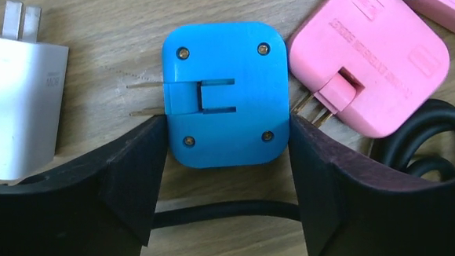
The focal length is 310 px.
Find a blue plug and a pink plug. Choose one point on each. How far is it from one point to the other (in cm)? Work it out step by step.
Blue plug: pixel (226, 70), depth ≈ 13.3 cm
Pink plug: pixel (365, 55), depth ≈ 13.8 cm
Gap across the image ≈ 6.3 cm
Depth gap = 13.8 − 13.3 = 0.5 cm
Distance = √(gap across the image² + depth gap²) = √(6.3² + 0.5²) = 6.3 cm
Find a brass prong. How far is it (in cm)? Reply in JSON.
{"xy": [308, 97], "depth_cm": 15.3}
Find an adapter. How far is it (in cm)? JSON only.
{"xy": [26, 80], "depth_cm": 11.8}
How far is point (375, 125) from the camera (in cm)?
14.2
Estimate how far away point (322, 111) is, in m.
0.156
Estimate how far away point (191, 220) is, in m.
0.141
